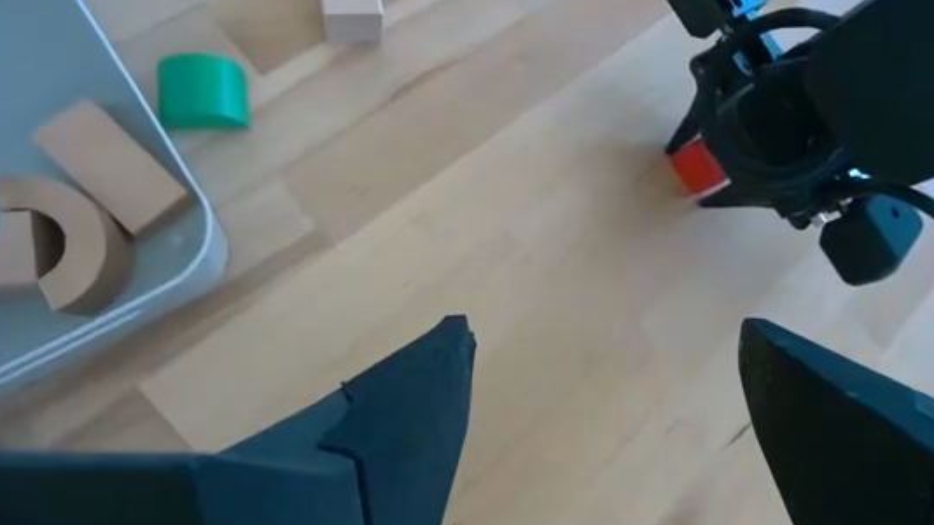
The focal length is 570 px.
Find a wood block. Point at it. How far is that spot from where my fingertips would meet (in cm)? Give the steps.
Where the fingertips would meet: pixel (600, 350), depth ≈ 11.0 cm
Wood block: pixel (81, 139), depth ≈ 24.6 cm
Ahead = object depth - fingertip depth = 24.6 - 11.0 = 13.6 cm
Right of the fingertips ≈ -21.5 cm
Down from the fingertips ≈ -6.8 cm
Total distance = √(ahead² + right² + down²) = √(13.6² + (-21.5)² + (-6.8)²) = 26.3 cm
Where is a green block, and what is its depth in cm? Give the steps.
Pixel: (202, 79)
Edge pixels: (203, 55), (203, 128)
Apparent span = 128 - 55 = 73 px
Actual span ≈ 3.5 cm
Distance = focal length × actual span / apparent span = 570 × 3.5 / 73 = 27.3 cm
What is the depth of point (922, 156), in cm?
18.1
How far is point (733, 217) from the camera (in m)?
0.383
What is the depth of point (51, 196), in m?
0.226
